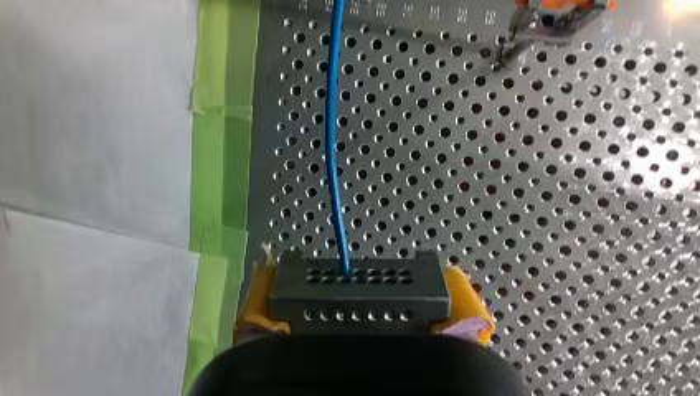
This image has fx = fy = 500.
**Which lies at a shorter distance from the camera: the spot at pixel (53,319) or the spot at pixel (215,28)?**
That would be the spot at pixel (215,28).

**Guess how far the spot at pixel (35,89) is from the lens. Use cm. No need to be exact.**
I'd estimate 43 centimeters.

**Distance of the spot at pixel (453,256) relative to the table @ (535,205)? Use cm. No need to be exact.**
Around 7 centimeters.

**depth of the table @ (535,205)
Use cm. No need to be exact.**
I'd say 38 centimeters.

